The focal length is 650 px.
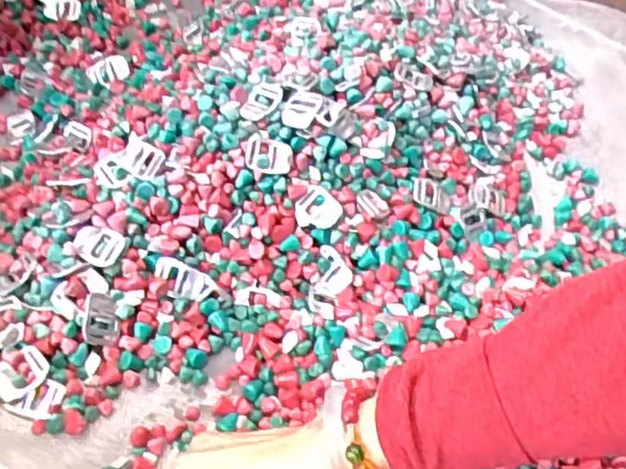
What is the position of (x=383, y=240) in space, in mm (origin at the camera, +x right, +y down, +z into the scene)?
(60, 5, 547)

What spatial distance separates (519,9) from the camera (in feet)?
2.604

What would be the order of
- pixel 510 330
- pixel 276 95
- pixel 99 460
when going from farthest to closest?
pixel 276 95, pixel 99 460, pixel 510 330

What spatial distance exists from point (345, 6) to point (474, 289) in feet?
1.121

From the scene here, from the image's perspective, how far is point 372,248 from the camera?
0.542 m

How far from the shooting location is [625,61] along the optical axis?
2.619ft

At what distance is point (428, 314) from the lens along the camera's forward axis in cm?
51.6

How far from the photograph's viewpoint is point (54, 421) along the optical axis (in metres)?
0.462

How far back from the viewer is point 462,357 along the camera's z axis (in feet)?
1.068

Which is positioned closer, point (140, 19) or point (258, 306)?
point (258, 306)

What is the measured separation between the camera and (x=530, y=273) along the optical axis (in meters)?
0.551

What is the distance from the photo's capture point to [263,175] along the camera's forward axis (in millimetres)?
540

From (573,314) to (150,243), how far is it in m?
0.336

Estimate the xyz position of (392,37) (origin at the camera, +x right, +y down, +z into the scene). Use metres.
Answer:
(0.079, -0.196, 0.645)

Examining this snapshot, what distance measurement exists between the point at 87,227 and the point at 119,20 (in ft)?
1.066

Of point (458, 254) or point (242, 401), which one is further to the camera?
point (458, 254)

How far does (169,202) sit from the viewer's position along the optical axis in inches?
20.59

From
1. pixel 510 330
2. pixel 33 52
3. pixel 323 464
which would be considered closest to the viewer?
pixel 510 330

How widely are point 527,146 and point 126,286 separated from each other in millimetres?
425

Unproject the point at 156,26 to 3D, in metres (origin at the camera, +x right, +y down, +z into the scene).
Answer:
(-0.174, -0.232, 0.727)

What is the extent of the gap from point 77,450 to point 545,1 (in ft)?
2.437

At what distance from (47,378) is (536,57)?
610mm
